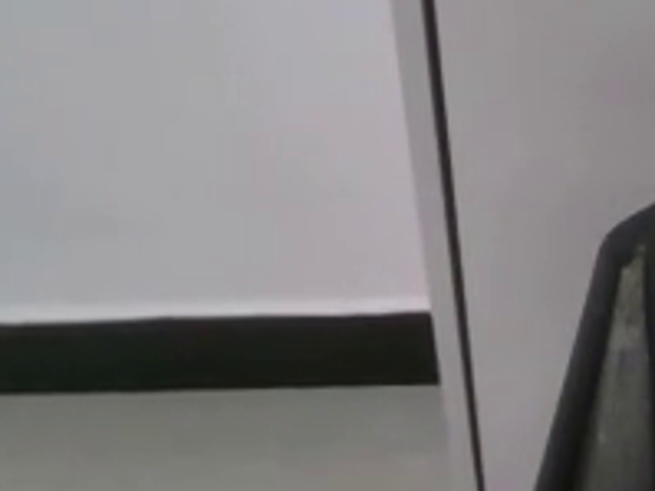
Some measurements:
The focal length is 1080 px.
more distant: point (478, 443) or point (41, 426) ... Point (41, 426).
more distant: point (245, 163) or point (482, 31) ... Point (245, 163).
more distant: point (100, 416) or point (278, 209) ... Point (100, 416).
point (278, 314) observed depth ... 75.2 centimetres.
